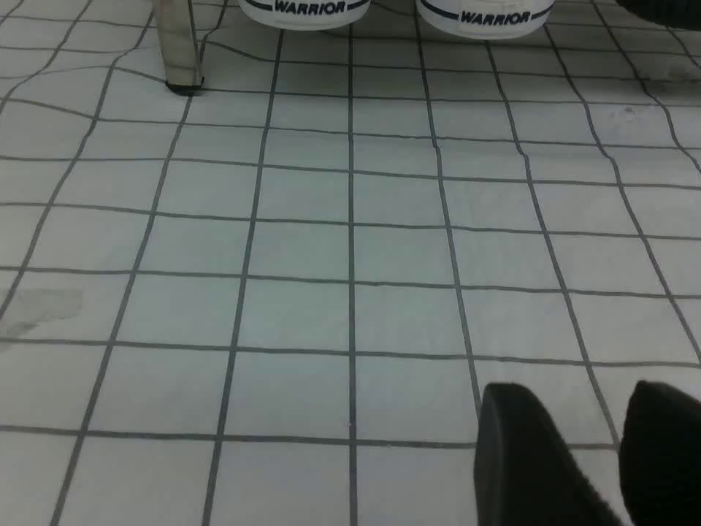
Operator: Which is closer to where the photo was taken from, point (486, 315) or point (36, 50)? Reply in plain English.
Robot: Should be point (486, 315).
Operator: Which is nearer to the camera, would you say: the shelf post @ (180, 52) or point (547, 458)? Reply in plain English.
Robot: Point (547, 458), I think.
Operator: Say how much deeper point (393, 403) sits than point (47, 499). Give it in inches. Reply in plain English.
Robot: 1.4 inches, approximately.
